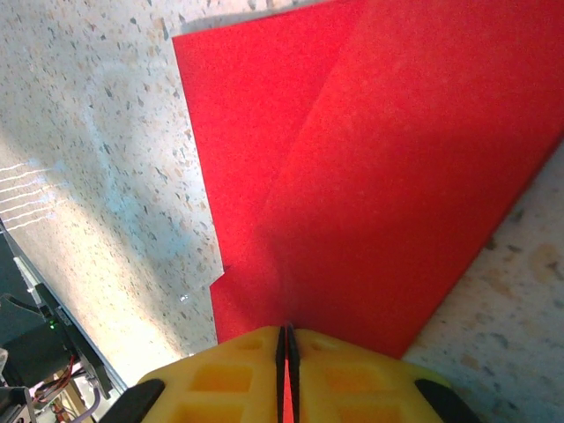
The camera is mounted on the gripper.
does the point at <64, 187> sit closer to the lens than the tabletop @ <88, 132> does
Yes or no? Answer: no
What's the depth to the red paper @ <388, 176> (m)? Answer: 0.055 metres
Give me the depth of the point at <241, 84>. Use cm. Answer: 6.9 centimetres
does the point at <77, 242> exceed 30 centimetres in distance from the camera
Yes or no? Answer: no
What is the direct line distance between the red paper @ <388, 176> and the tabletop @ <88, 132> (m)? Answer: 0.133 metres
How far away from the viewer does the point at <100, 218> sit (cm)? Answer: 17.4 centimetres
